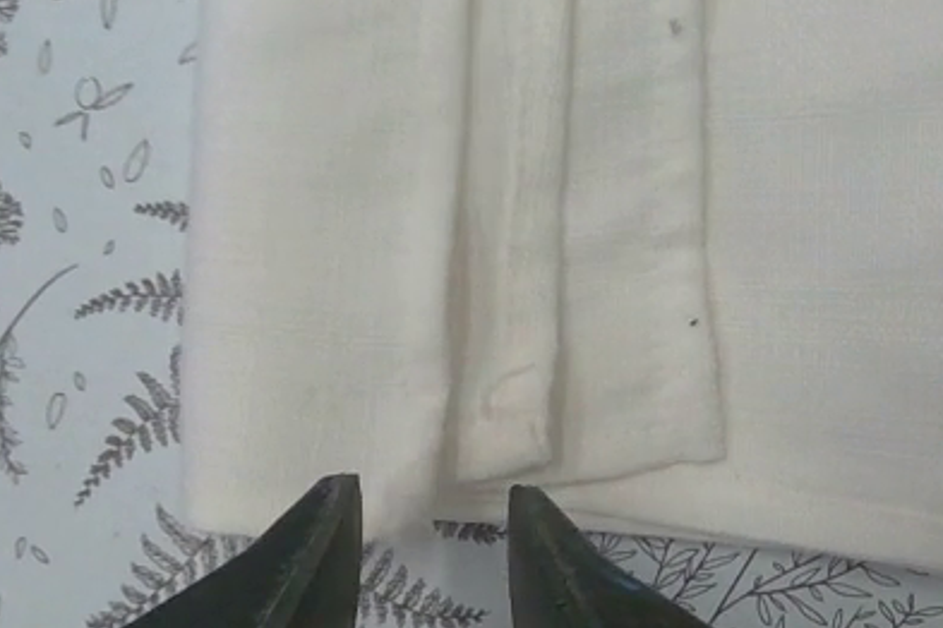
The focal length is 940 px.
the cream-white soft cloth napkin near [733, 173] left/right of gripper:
right
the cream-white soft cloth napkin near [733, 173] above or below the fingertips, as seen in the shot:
above
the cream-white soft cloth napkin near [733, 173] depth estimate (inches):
7
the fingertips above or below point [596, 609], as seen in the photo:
above
